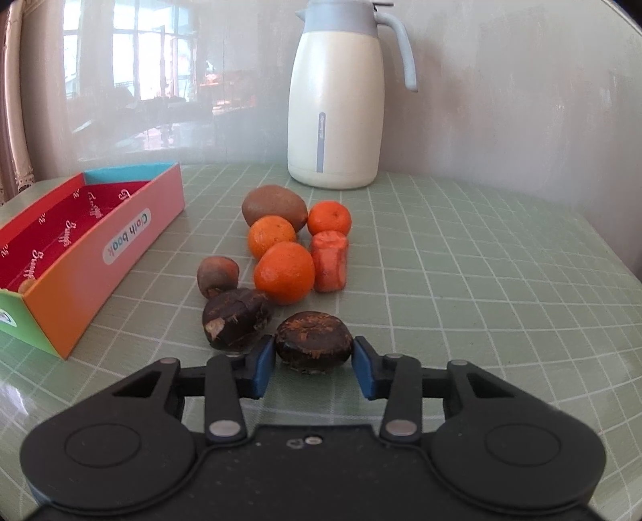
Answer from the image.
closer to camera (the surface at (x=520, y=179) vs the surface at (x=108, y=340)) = surface at (x=108, y=340)
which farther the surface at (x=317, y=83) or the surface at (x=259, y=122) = surface at (x=259, y=122)
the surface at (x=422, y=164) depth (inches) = 18.4
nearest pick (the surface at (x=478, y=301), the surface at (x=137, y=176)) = surface at (x=478, y=301)
